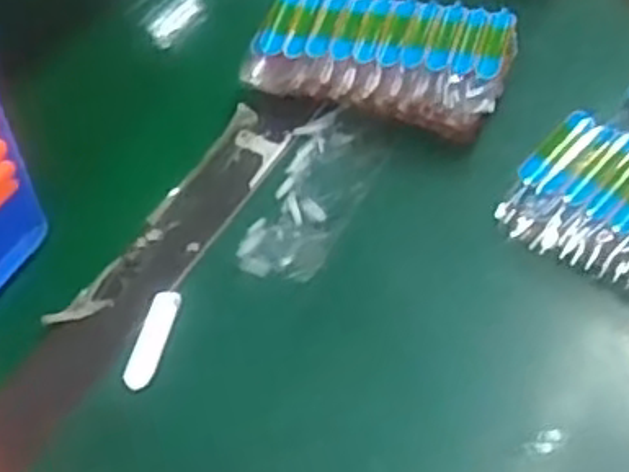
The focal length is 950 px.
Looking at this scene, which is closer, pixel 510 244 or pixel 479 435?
pixel 479 435

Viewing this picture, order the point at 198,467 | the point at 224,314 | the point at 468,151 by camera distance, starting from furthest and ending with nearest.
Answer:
the point at 468,151
the point at 224,314
the point at 198,467

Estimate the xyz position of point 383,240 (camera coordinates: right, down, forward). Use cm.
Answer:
(3.9, 0.3, 54.2)

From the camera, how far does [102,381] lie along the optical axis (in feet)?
1.627

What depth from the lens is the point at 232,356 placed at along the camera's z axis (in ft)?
1.631

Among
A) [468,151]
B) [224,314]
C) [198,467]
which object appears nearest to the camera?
[198,467]

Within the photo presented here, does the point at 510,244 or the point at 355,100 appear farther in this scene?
the point at 355,100

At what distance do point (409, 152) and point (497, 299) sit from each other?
0.119m

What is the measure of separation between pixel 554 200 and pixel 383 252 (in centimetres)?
10.0

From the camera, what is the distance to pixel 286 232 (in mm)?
551

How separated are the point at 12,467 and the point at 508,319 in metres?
0.260

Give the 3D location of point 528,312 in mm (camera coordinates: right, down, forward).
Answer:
(114, 41, 503)

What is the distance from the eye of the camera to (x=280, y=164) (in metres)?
0.589

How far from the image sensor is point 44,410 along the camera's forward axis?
0.486 m

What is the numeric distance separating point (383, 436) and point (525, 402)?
0.245ft

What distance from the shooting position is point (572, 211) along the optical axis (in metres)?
0.517

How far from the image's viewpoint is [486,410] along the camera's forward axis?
481 millimetres

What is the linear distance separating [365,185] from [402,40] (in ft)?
0.319

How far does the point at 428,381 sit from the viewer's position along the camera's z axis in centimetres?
49.2

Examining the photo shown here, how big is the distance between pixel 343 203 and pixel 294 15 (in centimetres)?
14.2

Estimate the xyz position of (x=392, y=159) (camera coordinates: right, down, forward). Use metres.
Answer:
(0.048, -0.047, 0.580)

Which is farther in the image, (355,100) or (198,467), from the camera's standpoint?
(355,100)

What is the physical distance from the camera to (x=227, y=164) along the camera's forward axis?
598 mm
